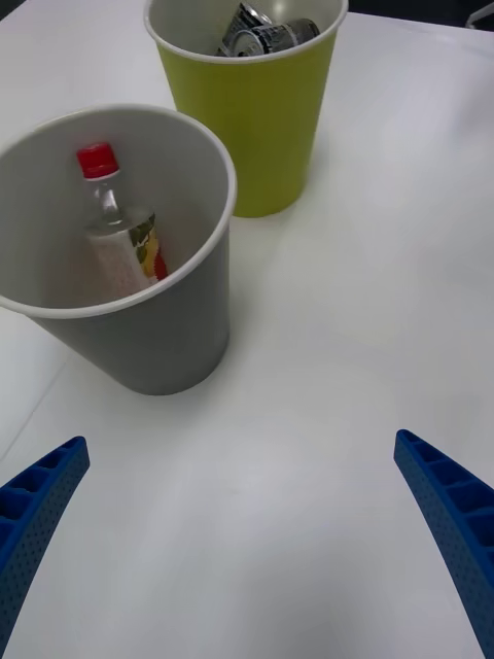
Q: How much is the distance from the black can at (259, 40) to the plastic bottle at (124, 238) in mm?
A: approx. 253 mm
